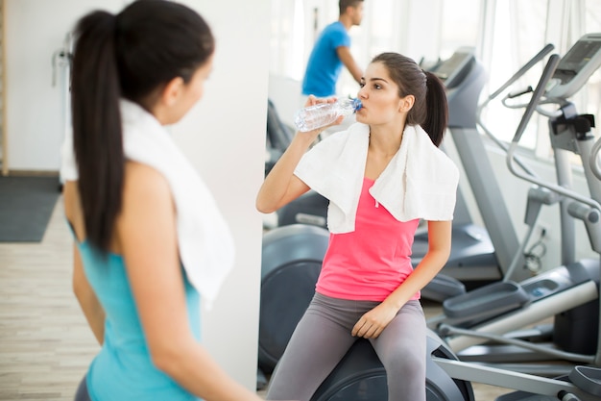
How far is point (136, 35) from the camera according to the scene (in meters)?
0.96

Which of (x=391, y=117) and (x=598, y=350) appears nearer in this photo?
(x=391, y=117)

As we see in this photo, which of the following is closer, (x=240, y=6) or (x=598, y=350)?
(x=240, y=6)

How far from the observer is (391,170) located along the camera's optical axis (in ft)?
6.23

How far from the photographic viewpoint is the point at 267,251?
2830mm

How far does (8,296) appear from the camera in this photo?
3.71 meters

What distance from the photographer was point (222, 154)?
2041 millimetres

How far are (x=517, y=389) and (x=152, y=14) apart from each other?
183cm

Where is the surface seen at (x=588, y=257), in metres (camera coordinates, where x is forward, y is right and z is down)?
(3.77, 1.45, 0.29)

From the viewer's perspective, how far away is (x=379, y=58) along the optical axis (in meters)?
1.94

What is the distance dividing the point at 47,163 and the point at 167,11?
20.7 ft

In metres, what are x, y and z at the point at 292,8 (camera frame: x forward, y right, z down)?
(9.68, -0.11, -2.49)

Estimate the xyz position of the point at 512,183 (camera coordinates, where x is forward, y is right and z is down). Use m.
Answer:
(4.55, 1.29, -0.11)

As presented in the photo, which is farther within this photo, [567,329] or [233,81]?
[567,329]

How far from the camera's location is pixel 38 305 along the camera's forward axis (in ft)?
11.9

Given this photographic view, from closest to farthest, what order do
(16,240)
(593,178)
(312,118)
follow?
(312,118)
(593,178)
(16,240)

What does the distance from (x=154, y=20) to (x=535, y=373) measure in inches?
96.3

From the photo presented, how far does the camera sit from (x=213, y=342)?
7.06 feet

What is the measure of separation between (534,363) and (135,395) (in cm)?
241

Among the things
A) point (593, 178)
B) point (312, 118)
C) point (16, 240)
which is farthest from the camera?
point (16, 240)

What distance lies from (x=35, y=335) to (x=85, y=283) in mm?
2202

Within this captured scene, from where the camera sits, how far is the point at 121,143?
0.94m

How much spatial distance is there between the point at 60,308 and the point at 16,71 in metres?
3.74
